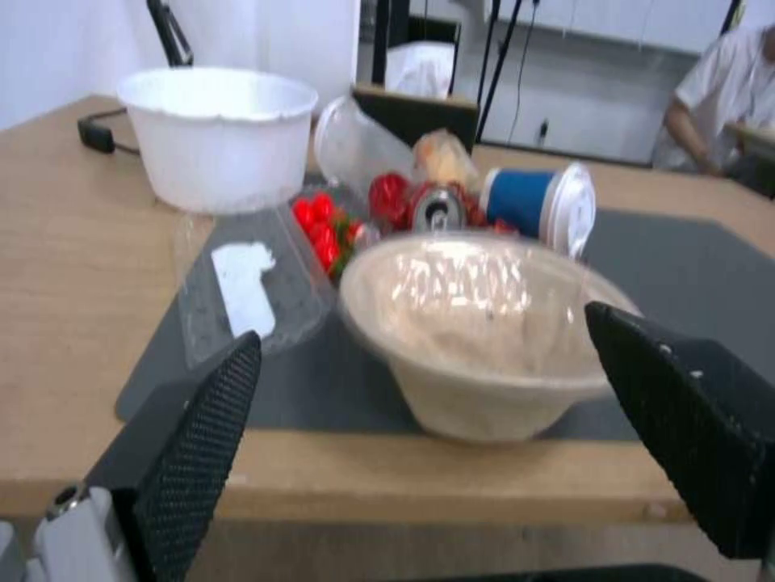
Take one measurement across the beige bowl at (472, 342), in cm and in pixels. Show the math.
Physical size ≈ 13.9 cm
Endpoints: (440, 433), (510, 237)
Apparent size = √((510 − 440)² + (433 − 237)²) = 208 px
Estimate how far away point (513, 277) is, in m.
0.311
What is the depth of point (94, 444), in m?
0.220
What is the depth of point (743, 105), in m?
1.675
